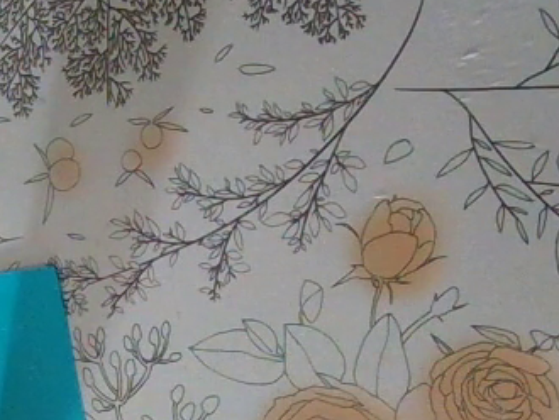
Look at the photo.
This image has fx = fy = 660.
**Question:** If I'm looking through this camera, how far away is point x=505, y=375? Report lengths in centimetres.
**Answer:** Point x=505, y=375 sits about 14.5 centimetres away.

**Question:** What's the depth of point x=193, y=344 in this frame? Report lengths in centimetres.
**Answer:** 17.1 centimetres from the camera.

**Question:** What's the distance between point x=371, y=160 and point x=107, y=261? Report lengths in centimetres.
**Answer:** Somewhere around 7.8 centimetres.

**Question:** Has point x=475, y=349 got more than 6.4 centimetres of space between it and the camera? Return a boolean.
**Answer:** true

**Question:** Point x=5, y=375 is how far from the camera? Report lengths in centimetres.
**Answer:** 19.6 centimetres, roughly.

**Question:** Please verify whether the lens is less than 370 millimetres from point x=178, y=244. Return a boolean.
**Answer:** true

